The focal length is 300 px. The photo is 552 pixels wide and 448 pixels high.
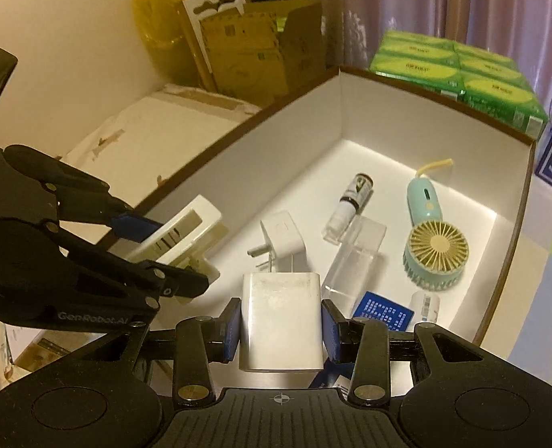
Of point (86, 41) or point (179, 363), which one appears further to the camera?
point (86, 41)

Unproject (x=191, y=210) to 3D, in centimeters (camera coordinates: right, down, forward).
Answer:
(-5.9, -0.9, 20.5)

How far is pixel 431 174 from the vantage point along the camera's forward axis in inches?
13.26

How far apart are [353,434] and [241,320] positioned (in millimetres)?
86

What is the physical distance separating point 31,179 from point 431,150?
37.5cm

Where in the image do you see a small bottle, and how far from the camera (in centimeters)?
(352, 201), 31.1 centimeters

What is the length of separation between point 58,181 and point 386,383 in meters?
0.189

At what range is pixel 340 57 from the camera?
147.4 centimetres

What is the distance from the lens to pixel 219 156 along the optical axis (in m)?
0.264

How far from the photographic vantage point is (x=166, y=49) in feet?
3.753

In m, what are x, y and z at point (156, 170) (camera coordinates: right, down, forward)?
(-0.392, -0.176, 0.920)

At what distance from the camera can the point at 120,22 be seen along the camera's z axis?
1.011 metres

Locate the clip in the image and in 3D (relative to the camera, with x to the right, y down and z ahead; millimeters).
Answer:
[185, 229], at (-63, 4, 206)

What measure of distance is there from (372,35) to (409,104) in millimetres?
1310

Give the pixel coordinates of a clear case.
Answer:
[356,265]

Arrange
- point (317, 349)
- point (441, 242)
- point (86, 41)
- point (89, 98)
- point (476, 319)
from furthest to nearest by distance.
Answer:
1. point (89, 98)
2. point (86, 41)
3. point (441, 242)
4. point (476, 319)
5. point (317, 349)

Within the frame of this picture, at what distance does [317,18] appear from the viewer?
0.884 meters

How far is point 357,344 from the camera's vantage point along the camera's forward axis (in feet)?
0.300

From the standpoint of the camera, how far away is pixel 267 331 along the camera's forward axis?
12.1 cm

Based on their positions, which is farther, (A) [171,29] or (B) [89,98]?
(B) [89,98]

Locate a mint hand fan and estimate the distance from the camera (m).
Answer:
(435, 249), 0.245 m

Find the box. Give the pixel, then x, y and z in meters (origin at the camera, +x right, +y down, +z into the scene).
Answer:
[402,116], at (0.147, -0.127, 0.313)
